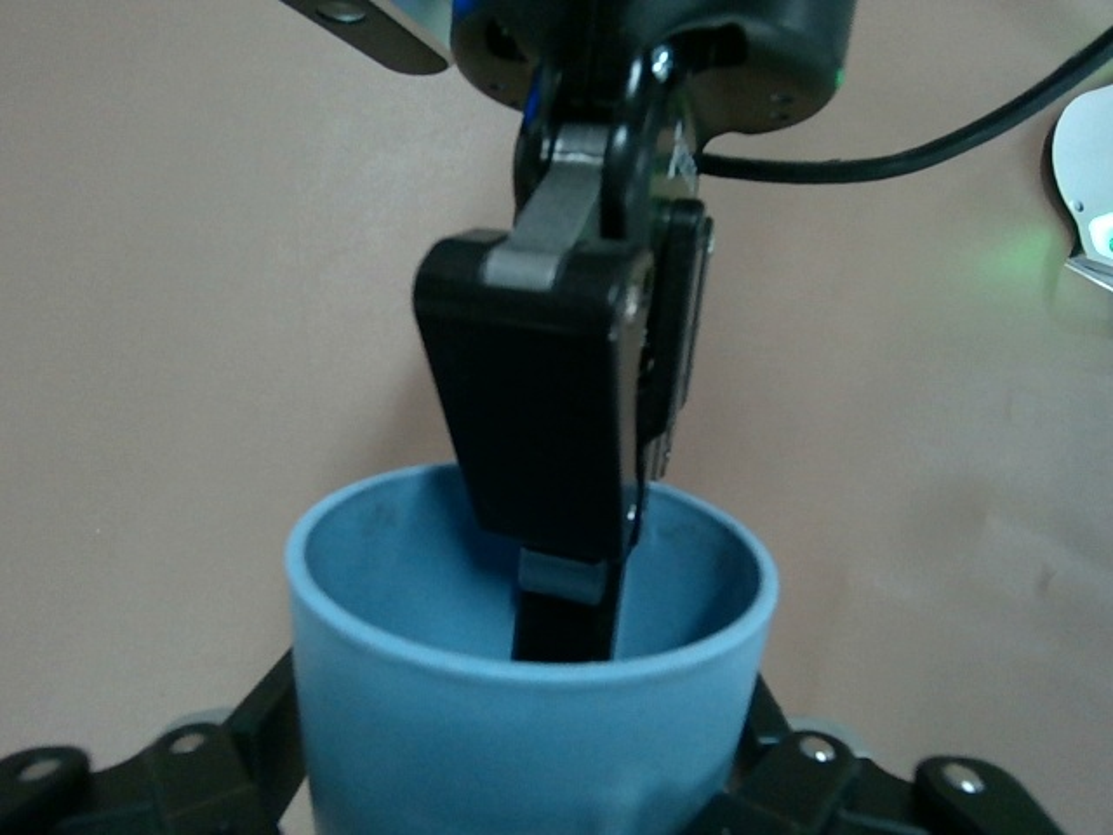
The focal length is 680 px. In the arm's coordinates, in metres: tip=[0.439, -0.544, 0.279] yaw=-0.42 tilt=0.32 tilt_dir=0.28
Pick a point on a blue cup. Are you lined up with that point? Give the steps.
Blue cup: at (520, 731)
Where the gripper would land: (519, 679)
Offset right in the image: about -0.015 m
Offset up in the image: about 0.015 m, ignoring height (the point only appears below the landing spot because of the viewpoint)
Image right, in the arm's axes = (cos(yaw), sin(yaw)) = (cos(-0.42), sin(-0.42)) = (0.913, -0.408)
Image up, in the arm's axes = (-sin(yaw), cos(yaw)) = (0.408, 0.913)
Move = offset right * image right + offset up * image up = -0.015 * (0.913, -0.408) + 0.015 * (0.408, 0.913) = (-0.008, 0.020) m
New position = tip + move = (0.439, -0.544) + (-0.008, 0.020) = (0.431, -0.524) m
Length of the move = sqrt((-0.008)^2 + 0.020^2) = 0.022 m
Lined up (within 0.02 m)? 0.022 >= 0.02, so no
